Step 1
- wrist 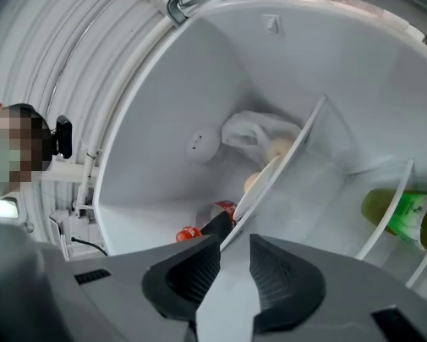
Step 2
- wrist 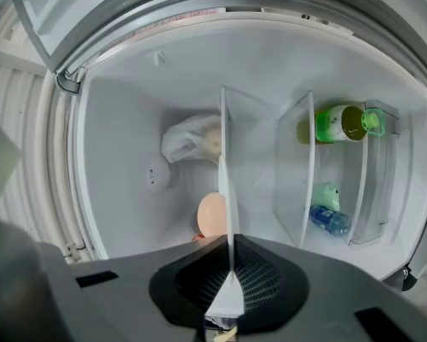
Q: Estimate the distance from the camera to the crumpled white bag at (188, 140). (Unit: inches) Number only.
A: 14.8
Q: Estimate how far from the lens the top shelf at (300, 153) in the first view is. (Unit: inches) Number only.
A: 15.8
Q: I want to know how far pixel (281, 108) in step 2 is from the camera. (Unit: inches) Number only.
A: 13.3
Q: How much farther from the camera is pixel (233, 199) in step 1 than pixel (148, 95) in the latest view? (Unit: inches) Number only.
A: 9.0
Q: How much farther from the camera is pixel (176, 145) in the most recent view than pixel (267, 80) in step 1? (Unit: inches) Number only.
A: 5.7
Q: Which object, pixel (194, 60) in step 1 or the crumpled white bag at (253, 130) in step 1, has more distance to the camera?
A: crumpled white bag at (253, 130) in step 1
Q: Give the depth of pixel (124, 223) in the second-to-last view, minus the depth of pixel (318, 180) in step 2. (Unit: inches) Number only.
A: -8.7
